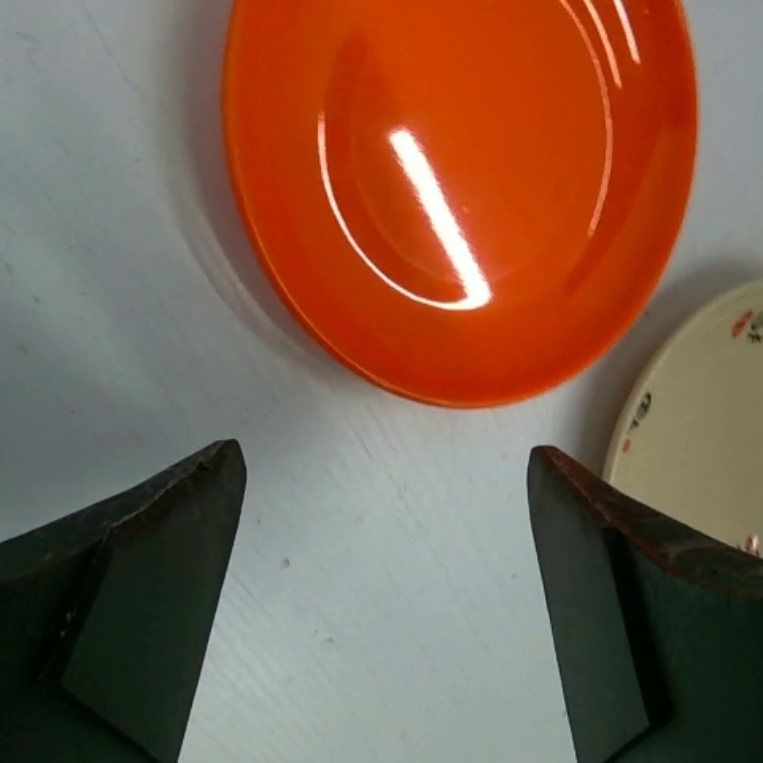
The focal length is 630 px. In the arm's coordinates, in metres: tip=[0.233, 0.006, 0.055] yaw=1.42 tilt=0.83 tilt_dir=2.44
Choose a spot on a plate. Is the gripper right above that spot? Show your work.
Plate: at (460, 174)
Going straight down, the gripper lands at: (321, 421)
Gap right in the picture ≈ 0.041 m
Gap up in the picture ≈ 0.071 m
Picture right, in the arm's axes = (cos(yaw), sin(yaw)) = (cos(1.42), sin(1.42)) = (0.150, 0.989)
Picture up, in the arm's axes = (-sin(yaw), cos(yaw)) = (-0.989, 0.150)
Move = gap right × picture right + gap up × picture up = 0.041 × (0.150, 0.989) + 0.071 × (-0.989, 0.150) = (-0.064, 0.051) m
New position = tip + move = (0.233, 0.006) + (-0.064, 0.051) = (0.169, 0.057) m
Length of the move = √((-0.064)² + 0.051²) = 0.082 m
Lined up (within 0.02 m)? 0.082 ≥ 0.02, so no
